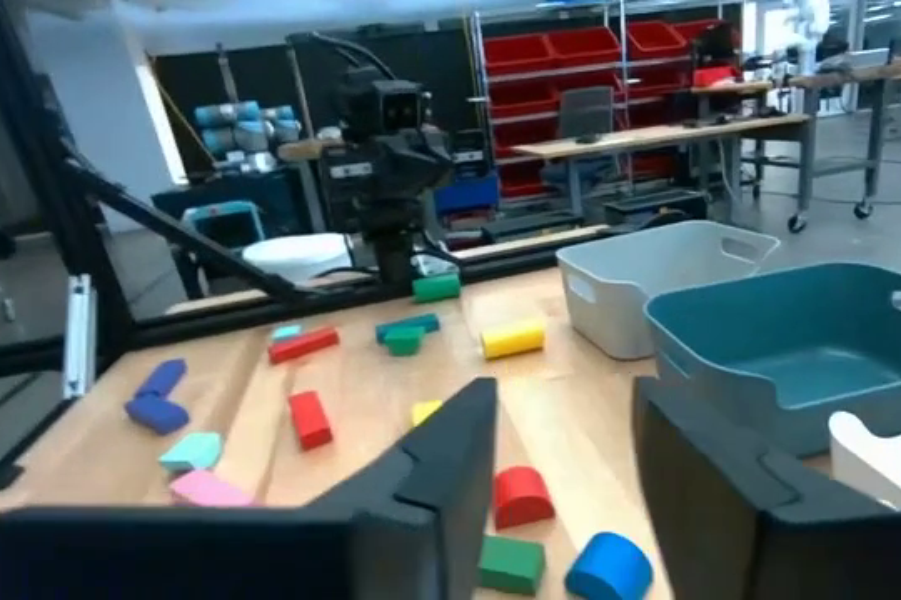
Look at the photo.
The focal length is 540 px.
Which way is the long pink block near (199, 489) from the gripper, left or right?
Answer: left
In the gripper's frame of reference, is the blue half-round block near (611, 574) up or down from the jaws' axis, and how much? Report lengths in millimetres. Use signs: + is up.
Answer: -162
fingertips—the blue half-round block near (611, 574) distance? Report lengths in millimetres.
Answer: 196
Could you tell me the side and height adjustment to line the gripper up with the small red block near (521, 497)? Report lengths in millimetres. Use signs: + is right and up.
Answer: [-5, -166]
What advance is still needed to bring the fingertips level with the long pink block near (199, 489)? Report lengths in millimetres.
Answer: 207
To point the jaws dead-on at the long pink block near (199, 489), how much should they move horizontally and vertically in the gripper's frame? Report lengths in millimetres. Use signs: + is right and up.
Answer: [-228, -197]
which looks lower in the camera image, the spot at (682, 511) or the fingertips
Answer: the spot at (682, 511)
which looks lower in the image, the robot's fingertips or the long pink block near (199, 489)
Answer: the long pink block near (199, 489)
